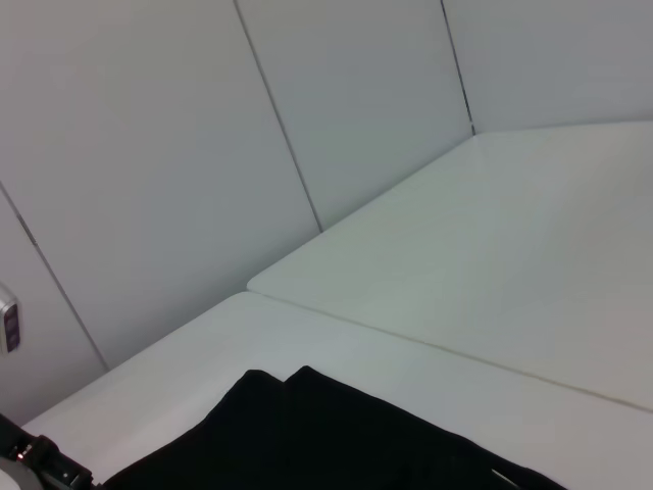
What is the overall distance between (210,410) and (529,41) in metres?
0.754

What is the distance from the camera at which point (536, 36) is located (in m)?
0.982

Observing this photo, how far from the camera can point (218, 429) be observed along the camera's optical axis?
589 millimetres

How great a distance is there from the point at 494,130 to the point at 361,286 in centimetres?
52.0

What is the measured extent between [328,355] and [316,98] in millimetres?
472

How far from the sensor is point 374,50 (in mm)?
1015

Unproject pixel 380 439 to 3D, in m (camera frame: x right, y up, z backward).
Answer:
(0.039, -0.157, -0.507)

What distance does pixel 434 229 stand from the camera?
2.812 feet

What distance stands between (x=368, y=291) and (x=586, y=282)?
253 millimetres

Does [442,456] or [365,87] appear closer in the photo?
[442,456]

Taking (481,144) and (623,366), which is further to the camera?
(481,144)

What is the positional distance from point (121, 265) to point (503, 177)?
572 mm

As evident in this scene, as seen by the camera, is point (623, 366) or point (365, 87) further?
point (365, 87)

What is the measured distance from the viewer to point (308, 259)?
92.1cm

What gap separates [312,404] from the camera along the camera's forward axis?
58.1 cm

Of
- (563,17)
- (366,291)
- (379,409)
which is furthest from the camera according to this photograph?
(563,17)

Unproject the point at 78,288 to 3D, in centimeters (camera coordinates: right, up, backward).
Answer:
(-34.2, -5.6, -83.7)

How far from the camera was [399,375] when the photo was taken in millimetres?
581

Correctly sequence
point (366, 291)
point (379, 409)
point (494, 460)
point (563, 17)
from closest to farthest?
1. point (494, 460)
2. point (379, 409)
3. point (366, 291)
4. point (563, 17)

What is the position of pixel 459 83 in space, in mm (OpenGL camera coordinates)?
(231, 298, -1129)

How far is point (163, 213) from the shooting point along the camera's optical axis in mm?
879

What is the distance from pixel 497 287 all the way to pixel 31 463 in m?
0.464

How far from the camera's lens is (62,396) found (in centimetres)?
85.0
